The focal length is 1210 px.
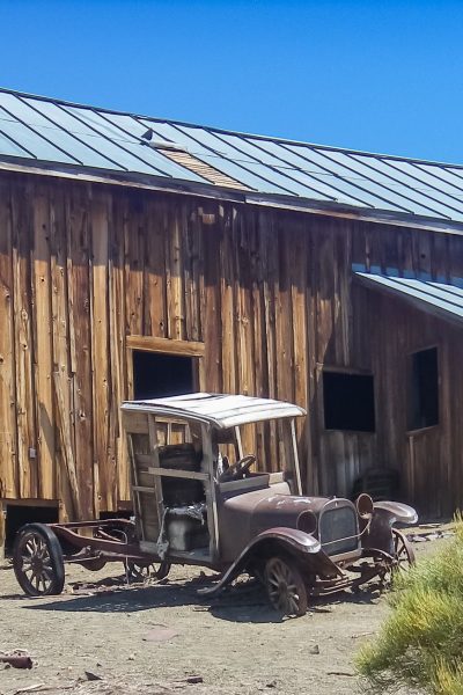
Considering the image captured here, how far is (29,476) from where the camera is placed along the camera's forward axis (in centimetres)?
1487

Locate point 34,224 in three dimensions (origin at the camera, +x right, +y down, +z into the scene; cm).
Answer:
(-250, -156, 1531)

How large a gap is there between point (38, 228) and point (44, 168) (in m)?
0.80

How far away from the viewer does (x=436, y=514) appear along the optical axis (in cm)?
1764

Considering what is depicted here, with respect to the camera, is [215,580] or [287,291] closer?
[215,580]

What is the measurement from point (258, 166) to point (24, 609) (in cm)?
1054

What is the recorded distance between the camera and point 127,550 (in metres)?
11.7

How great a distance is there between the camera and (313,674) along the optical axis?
7914 mm

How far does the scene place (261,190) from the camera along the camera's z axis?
1742 centimetres

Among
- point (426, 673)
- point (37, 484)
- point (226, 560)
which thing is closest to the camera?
point (426, 673)

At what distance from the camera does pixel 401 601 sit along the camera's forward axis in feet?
22.3

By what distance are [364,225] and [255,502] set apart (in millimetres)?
8684

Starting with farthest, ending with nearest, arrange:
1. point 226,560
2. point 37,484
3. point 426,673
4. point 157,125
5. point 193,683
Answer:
point 157,125 > point 37,484 > point 226,560 > point 193,683 > point 426,673

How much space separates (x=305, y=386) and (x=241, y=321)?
1457 mm

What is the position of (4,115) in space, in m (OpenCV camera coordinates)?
(-3.28, -3.35, 17.44)

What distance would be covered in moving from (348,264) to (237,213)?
2.20 metres

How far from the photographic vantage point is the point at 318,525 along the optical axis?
34.8ft

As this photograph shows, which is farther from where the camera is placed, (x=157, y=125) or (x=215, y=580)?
(x=157, y=125)

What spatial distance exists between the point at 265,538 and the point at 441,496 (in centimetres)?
776

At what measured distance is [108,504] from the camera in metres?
15.5

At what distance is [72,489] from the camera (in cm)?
1521

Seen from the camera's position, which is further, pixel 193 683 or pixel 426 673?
pixel 193 683

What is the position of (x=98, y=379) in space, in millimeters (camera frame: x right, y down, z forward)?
(-1714, 412, 15633)
